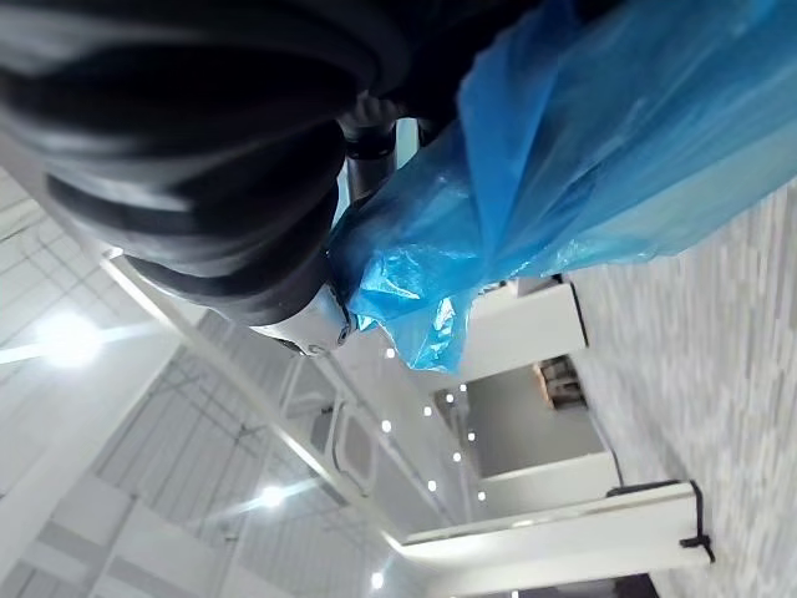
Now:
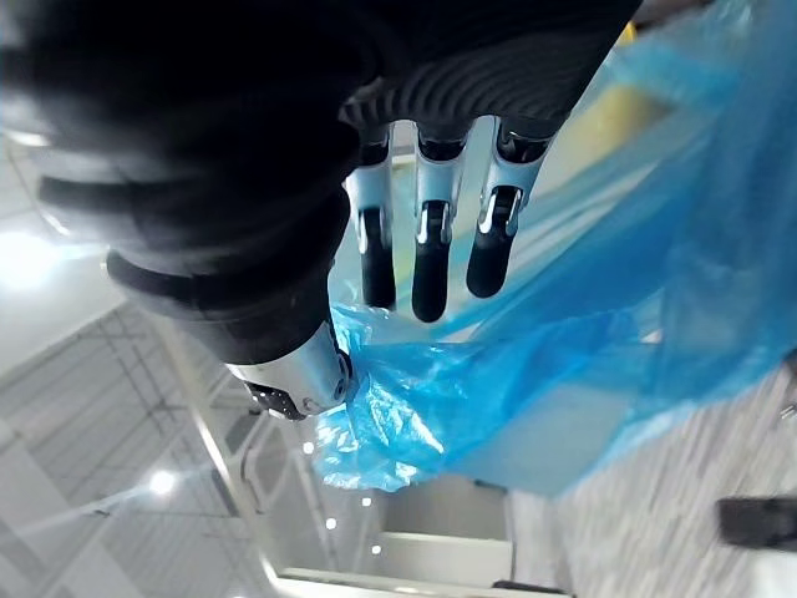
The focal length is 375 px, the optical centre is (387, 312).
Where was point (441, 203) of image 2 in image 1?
moved
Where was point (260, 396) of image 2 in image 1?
moved
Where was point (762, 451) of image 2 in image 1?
out of view
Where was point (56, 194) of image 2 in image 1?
on the gripper
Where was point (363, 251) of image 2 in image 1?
hidden
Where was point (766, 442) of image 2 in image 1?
out of view
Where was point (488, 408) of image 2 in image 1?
moved
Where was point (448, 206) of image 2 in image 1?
moved
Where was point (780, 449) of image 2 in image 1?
out of view
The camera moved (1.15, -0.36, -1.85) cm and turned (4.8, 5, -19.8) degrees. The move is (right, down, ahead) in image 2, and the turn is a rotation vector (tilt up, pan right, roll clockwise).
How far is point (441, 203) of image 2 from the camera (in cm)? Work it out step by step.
Same point in image 1: it moved, so can't triangulate
Depth by eye ≈ 13.1 cm
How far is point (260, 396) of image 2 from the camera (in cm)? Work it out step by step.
Same point in image 1: it moved, so can't triangulate
Depth by eye ≈ 10.3 cm
